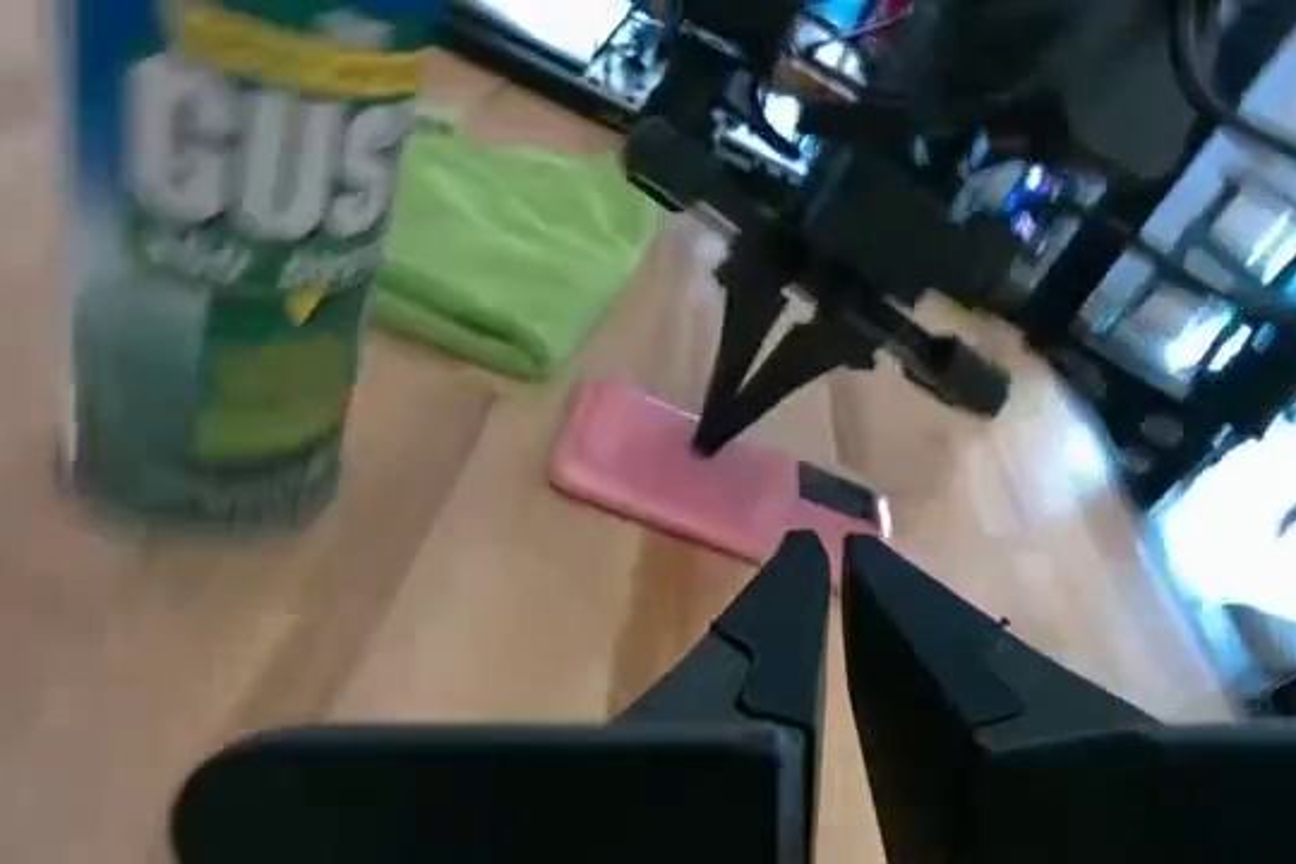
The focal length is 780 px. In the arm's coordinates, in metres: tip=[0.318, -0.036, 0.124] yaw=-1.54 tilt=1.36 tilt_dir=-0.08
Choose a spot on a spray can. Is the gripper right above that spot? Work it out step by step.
Spray can: pixel (241, 97)
Where the gripper would land: below the picture
Error right in the picture ≈ -0.126 m
Error up in the picture ≈ 0.089 m
Picture right, in the arm's axes = (cos(yaw), sin(yaw)) = (cos(-1.54), sin(-1.54)) = (0.031, -1.000)
Picture up, in the arm's axes = (-sin(yaw), cos(yaw)) = (1.000, 0.031)
Move = error right · picture right + error up · picture up = -0.126 · (0.031, -1.000) + 0.089 · (1.000, 0.031) = (0.085, 0.129) m
Goal = tip + move = (0.318, -0.036) + (0.085, 0.129) = (0.403, 0.093) m
Length of the move = √(0.085² + 0.129²) = 0.154 m
Lined up (within 0.02 m)? 0.154 ≥ 0.02, so no
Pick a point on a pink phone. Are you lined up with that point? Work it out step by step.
Pink phone: pixel (730, 500)
Where the gripper would land: below the picture
Error right in the picture ≈ 0.030 m
Error up in the picture ≈ 0.175 m
Picture right, in the arm's axes = (cos(yaw), sin(yaw)) = (cos(-1.54), sin(-1.54)) = (0.031, -1.000)
Picture up, in the arm's axes = (-sin(yaw), cos(yaw)) = (1.000, 0.031)
Move = error right · picture right + error up · picture up = 0.030 · (0.031, -1.000) + 0.175 · (1.000, 0.031) = (0.176, -0.025) m
Goal = tip + move = (0.318, -0.036) + (0.176, -0.025) = (0.494, -0.061) m
Length of the move = √(0.176² + (-0.025)²) = 0.178 m
Lined up (within 0.02 m)? 0.178 ≥ 0.02, so no
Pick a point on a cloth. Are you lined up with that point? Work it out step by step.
Cloth: pixel (524, 224)
Where the gripper would land: below the picture
Error right in the picture ≈ -0.102 m
Error up in the picture ≈ 0.326 m
Picture right, in the arm's axes = (cos(yaw), sin(yaw)) = (cos(-1.54), sin(-1.54)) = (0.031, -1.000)
Picture up, in the arm's axes = (-sin(yaw), cos(yaw)) = (1.000, 0.031)
Move = error right · picture right + error up · picture up = -0.102 · (0.031, -1.000) + 0.326 · (1.000, 0.031) = (0.323, 0.112) m
Goal = tip + move = (0.318, -0.036) + (0.323, 0.112) = (0.641, 0.076) m
Length of the move = √(0.323² + 0.112²) = 0.342 m
Lined up (within 0.02 m)? 0.342 ≥ 0.02, so no
